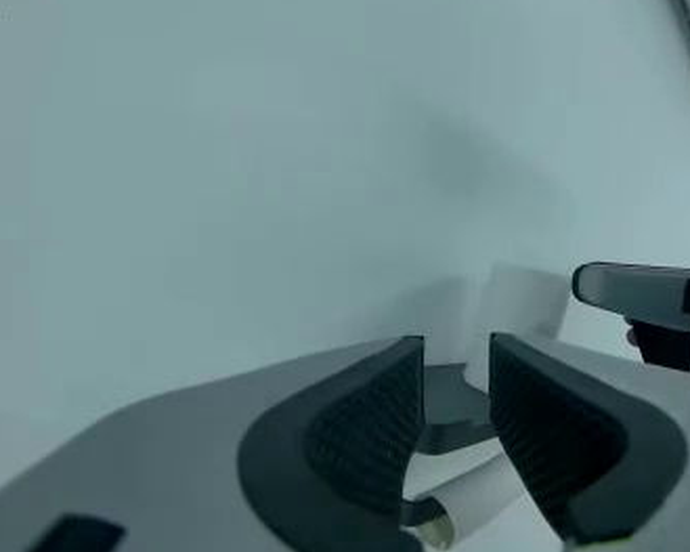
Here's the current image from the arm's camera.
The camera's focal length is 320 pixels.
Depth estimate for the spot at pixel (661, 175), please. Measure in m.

0.530 m

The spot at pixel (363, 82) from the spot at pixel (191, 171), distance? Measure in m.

0.131 m

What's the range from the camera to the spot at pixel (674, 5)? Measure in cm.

56.7 cm

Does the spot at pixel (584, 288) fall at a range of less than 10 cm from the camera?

no

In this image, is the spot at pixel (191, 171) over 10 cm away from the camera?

yes

